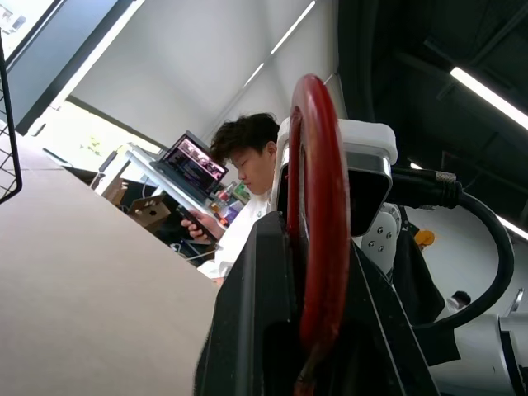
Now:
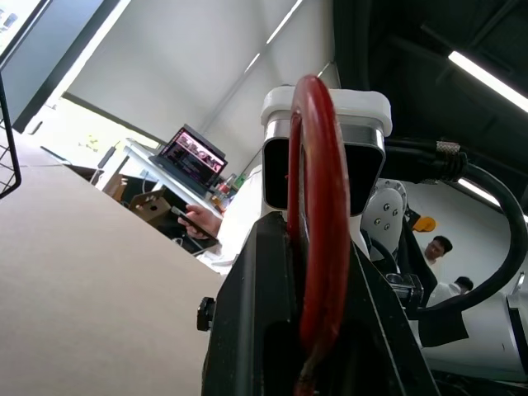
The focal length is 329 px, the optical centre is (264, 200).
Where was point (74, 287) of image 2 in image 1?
[71, 295]
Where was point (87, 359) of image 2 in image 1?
[80, 370]
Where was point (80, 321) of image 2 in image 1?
[75, 330]
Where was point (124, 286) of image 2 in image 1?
[120, 295]
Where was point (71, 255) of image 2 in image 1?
[69, 262]
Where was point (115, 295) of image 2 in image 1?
[112, 304]
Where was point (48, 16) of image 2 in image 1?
[56, 21]
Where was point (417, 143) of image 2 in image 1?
moved
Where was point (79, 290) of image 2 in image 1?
[75, 298]
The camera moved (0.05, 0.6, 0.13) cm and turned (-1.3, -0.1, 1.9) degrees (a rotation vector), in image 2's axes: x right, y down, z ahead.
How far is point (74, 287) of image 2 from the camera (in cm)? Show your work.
Match in image 1: (71, 295)
Lens distortion: small
Without the rotation = (71, 295) rotated by (1.3, 0.1, -1.9) degrees = (76, 293)
Parallax in y = 293 - 287 = 6 px, too small to triangulate
Depth by eye: about 29.9 cm
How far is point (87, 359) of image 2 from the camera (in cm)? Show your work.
Match in image 1: (80, 370)
Lens distortion: small
Without the rotation = (80, 370) rotated by (1.3, 0.1, -1.9) degrees = (88, 366)
Parallax in y = 366 - 359 = 7 px, too small to triangulate
Depth by eye: about 23.6 cm
